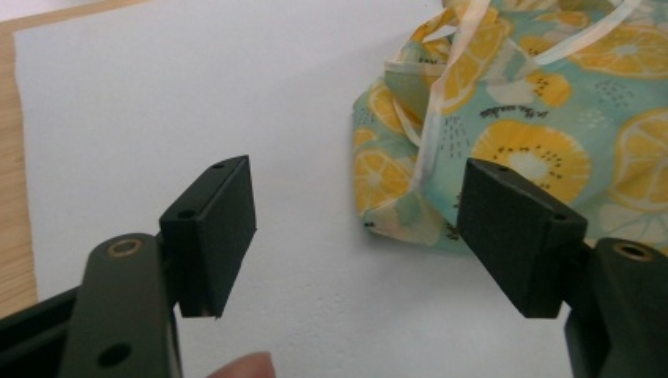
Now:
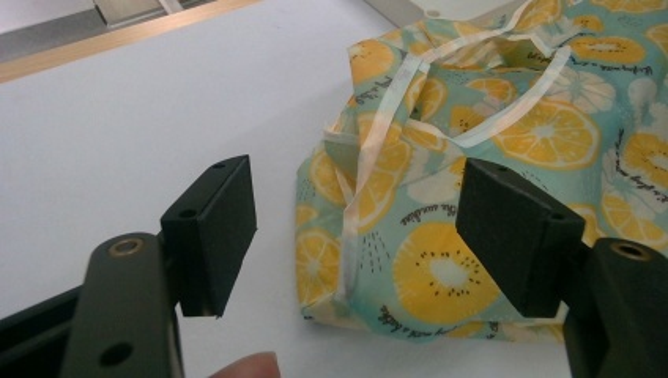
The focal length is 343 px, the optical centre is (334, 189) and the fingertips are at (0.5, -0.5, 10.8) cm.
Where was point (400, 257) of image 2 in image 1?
[479, 147]
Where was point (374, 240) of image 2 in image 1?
[455, 124]
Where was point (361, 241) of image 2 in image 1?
[443, 123]
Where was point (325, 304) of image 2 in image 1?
[388, 210]
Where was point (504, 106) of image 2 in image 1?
[580, 30]
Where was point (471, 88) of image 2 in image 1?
[541, 21]
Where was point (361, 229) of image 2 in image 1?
[445, 110]
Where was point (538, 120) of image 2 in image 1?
[618, 41]
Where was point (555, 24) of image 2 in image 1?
out of view
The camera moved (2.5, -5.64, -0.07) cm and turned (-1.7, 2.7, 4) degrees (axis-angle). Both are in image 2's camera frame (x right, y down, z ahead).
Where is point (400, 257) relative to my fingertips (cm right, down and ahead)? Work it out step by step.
Match in image 1: (479, 147)
Lens distortion: small
Without the rotation = (479, 147) rotated by (1.7, -2.7, -4) degrees = (457, 128)
Parallax in y = 128 − 257 = -129 px
Pixels from centre = 128 − 189 = -61 px
Depth = (focal length × move down − pixels from centre × move ahead) / parallax = (343 × (-5.64) − (-61) × (-0.07)) / (-129) = (-1934.52 − 4.27) / (-129) = -1938.79 / (-129) = 15.0 cm
Right of the camera = (x − centre x) × depth / focal length = (400 − 334) × 15.0 / 343 = 2.9 cm
Down from the camera = (y − centre y) × depth / focal length = (257 − 189) × 15.0 / 343 = 3.0 cm
Offset = (right, down, depth) − fingertips = (2.9, 3.0, 15.0) − (0.5, -0.5, 10.8) = (2.4, 3.5, 4.2) cm
Between the fingers? no
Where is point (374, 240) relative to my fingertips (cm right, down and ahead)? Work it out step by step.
Match in image 1: (455, 124)
Lens distortion: small
Without the rotation = (455, 124) rotated by (1.7, -2.7, -4) degrees = (433, 107)
Parallax in y = 107 − 240 = -133 px
Pixels from centre = 107 − 189 = -82 px
Depth = (focal length × move down − pixels from centre × move ahead) / parallax = (343 × (-5.64) − (-82) × (-0.07)) / (-133) = (-1934.52 − 5.74) / (-133) = -1940.26 / (-133) = 14.6 cm
Right of the camera = (x − centre x) × depth / focal length = (374 − 334) × 14.6 / 343 = 1.7 cm
Down from the camera = (y − centre y) × depth / focal length = (240 − 189) × 14.6 / 343 = 2.2 cm
Offset = (right, down, depth) − fingertips = (1.7, 2.2, 14.6) − (0.5, -0.5, 10.8) = (1.2, 2.7, 3.8) cm
Between the fingers? no
